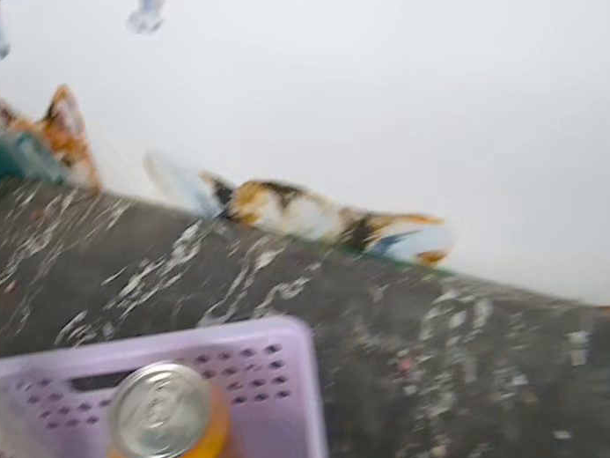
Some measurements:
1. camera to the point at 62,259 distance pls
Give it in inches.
The point at 62,259 lies at roughly 21.2 in from the camera.
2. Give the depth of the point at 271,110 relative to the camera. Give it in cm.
From the viewpoint of this photo, the point at 271,110 is 49.0 cm away.
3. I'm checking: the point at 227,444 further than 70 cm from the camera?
No.
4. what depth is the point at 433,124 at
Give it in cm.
The point at 433,124 is at a depth of 43.8 cm.
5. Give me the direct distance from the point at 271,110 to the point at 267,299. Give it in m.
From the point at 271,110 to the point at 267,299 it is 0.143 m.
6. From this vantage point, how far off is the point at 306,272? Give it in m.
The point at 306,272 appears at a camera distance of 0.497 m.
